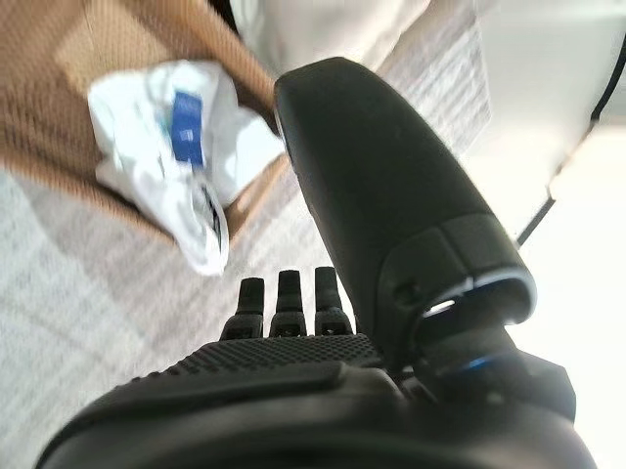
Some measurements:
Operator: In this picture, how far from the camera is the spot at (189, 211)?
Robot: Depth: 52.6 cm.
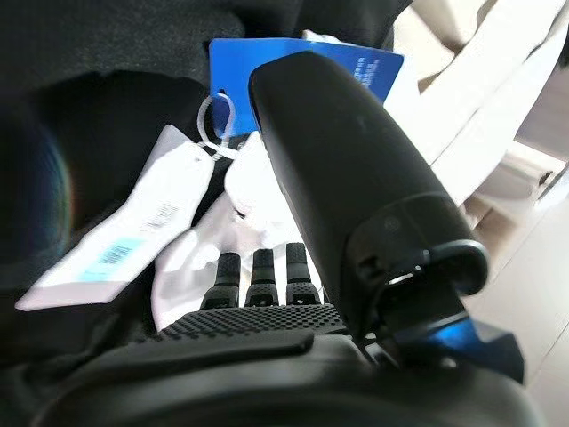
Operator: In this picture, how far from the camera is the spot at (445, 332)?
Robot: Depth: 4.3 cm.
